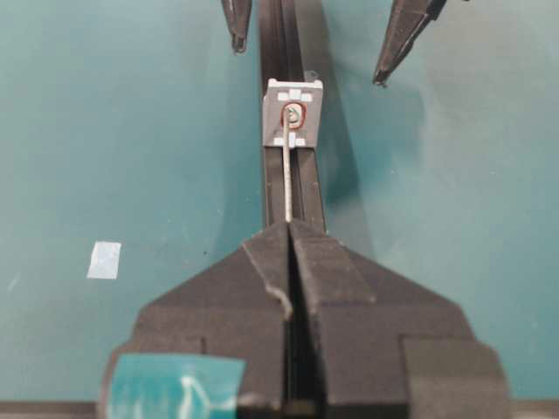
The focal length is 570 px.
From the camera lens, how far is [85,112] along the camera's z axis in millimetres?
277

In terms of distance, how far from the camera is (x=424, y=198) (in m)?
0.255

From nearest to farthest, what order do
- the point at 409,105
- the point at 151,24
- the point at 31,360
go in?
the point at 31,360, the point at 409,105, the point at 151,24

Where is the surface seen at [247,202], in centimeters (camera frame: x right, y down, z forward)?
(-1.2, -0.7, 24.4)

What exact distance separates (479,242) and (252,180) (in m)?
0.101

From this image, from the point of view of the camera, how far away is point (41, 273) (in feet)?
0.690

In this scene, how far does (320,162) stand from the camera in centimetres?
26.6

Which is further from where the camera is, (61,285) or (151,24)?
(151,24)

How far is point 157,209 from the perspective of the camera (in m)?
0.237

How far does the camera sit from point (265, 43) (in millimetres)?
264

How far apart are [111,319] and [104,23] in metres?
0.209

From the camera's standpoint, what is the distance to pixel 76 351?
19.0 cm

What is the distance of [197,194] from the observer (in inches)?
9.64

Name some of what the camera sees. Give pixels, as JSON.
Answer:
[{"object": "thin whitish wire", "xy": [287, 182]}]

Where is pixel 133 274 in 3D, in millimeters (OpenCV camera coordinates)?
(-54, 21, 213)

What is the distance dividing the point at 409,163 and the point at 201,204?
102 mm

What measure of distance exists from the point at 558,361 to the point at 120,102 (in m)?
0.225

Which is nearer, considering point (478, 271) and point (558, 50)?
point (478, 271)
